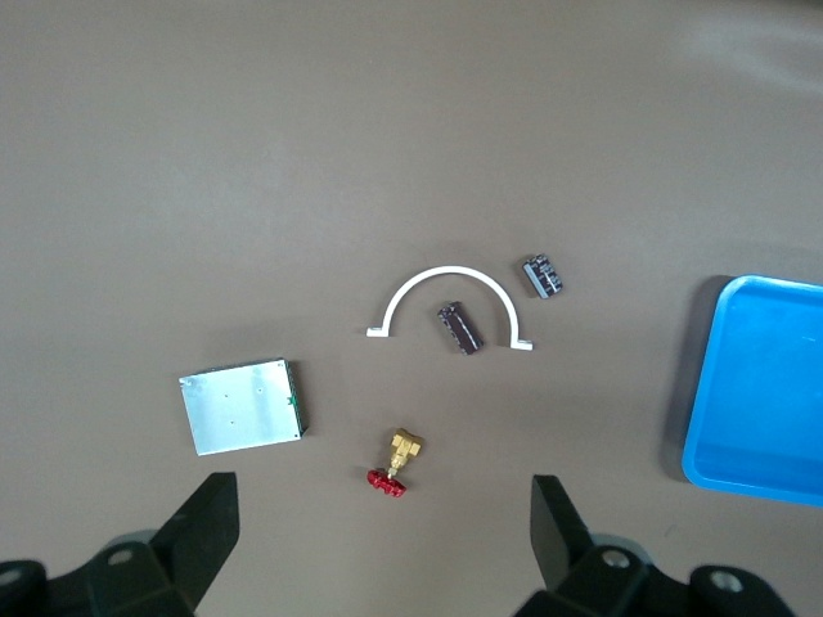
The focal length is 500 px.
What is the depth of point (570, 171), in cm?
59.5
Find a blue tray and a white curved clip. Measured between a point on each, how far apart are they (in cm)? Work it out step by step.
Blue tray: at (755, 429), depth ≈ 62.3 cm
White curved clip: at (381, 333), depth ≈ 59.5 cm
Offset in the image plane ≈ 48.6 cm
Depth offset = 62.3 − 59.5 = 2.8 cm
Distance = √(offset in the image plane² + depth offset²) = √(48.6² + 2.8²) = 48.7 cm
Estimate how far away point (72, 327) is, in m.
0.622
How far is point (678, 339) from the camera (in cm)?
61.5
